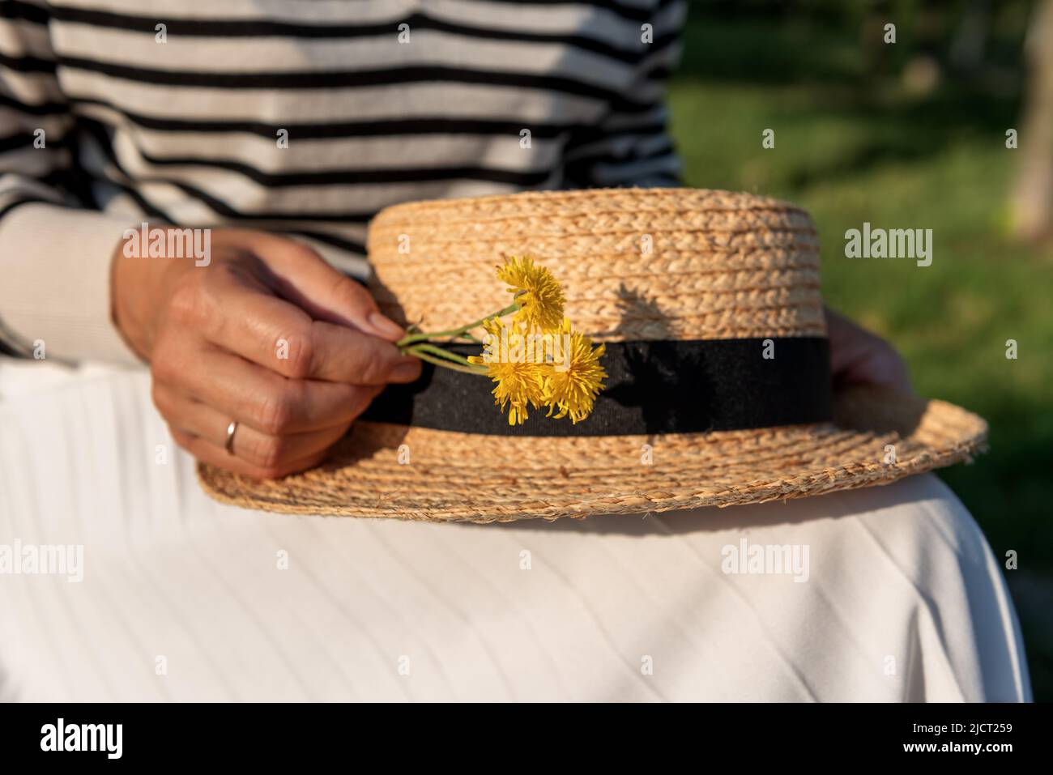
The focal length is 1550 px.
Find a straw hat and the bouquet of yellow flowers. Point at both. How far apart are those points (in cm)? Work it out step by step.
Straw hat: at (662, 368), depth ≈ 60.7 cm
Bouquet of yellow flowers: at (525, 349), depth ≈ 57.8 cm
Offset in the image plane ≈ 5.4 cm
Depth offset = 60.7 − 57.8 = 2.9 cm
Straight-line distance = √(offset in the image plane² + depth offset²) = √(5.4² + 2.9²) = 6.1 cm
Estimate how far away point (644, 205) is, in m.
0.609
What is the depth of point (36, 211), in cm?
69.3
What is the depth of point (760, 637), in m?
0.578
